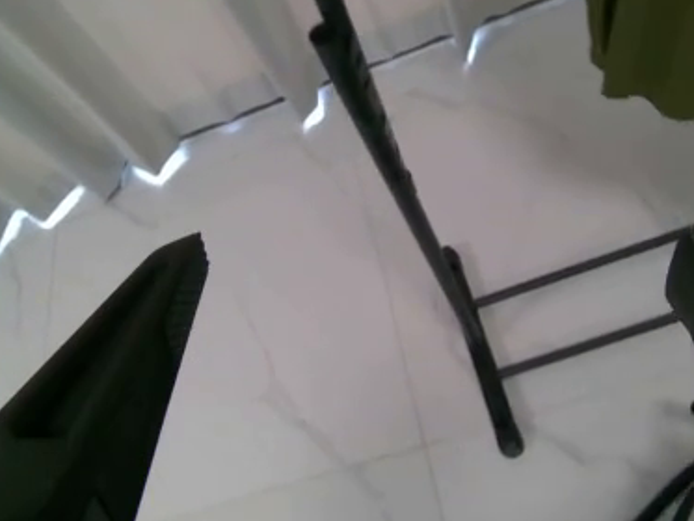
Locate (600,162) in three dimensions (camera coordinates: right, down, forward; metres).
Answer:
(0.502, -0.193, 1.170)

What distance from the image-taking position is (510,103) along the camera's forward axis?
130.5 centimetres

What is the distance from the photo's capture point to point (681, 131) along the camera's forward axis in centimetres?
113.7

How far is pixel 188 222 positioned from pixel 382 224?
1.555ft

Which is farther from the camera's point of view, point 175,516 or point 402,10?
point 402,10

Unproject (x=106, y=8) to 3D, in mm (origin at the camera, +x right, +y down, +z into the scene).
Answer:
(-476, -504, 1246)

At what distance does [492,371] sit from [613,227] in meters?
0.36

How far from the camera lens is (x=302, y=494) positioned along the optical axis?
1061 millimetres

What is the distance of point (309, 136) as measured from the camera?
1.45 meters

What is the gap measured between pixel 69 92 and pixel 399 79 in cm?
72.0

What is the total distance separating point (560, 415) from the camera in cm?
97.6

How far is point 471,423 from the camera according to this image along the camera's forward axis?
1.02 metres

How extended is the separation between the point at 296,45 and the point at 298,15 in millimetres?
63

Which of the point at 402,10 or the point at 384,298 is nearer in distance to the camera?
the point at 384,298

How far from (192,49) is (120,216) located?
449 millimetres

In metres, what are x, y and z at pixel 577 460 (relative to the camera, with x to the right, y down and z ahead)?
(0.369, 0.320, 0.939)

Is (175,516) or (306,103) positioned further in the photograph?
(306,103)

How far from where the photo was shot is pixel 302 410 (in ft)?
3.73

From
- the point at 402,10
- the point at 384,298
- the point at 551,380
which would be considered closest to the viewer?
the point at 551,380

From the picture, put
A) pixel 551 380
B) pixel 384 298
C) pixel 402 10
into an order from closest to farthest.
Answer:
pixel 551 380
pixel 384 298
pixel 402 10

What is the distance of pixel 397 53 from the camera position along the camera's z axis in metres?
1.46

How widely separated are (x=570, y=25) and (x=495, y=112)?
283mm

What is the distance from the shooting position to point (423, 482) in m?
1.00
